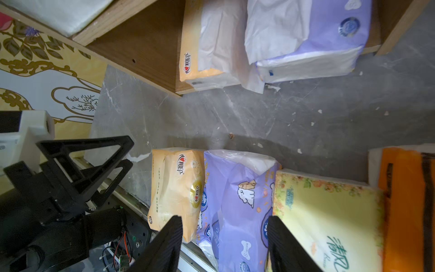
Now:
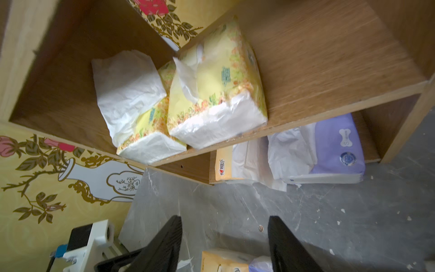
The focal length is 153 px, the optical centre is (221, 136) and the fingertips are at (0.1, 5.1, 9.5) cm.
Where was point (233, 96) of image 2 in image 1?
out of view
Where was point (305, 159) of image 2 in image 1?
[293, 30]
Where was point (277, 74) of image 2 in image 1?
out of view
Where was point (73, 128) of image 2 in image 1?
out of view
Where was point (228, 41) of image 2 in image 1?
out of view
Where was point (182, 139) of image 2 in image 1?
out of view
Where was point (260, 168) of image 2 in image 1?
[235, 59]
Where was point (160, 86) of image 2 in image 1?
out of view
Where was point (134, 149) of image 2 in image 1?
out of view
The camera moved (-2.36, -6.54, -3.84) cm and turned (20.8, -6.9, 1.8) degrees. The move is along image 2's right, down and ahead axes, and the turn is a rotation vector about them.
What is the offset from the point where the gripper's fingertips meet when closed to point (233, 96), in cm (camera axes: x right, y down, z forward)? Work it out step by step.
In image 1: out of view, so can't triangulate
Depth ≈ 12.4 cm
Right of the camera ≈ 0.9 cm
Down from the camera ≈ -3.1 cm
Offset = (right, down, depth) - fingertips = (0.9, -3.1, 12.4) - (0.1, 5.1, 9.5) = (0.8, -8.2, 2.9) cm
Between the fingers? no
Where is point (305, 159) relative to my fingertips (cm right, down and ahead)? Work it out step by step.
In image 1: (293, 30)
Lens distortion: small, but non-square pixels can throw off triangulation
Depth ≈ 19.4 cm
Right of the camera ≈ 10.5 cm
Down from the camera ≈ 2.6 cm
Offset = (right, down, depth) - fingertips = (10.5, 2.6, 19.4) - (0.1, 5.1, 9.5) = (10.4, -2.5, 9.9) cm
Between the fingers? no
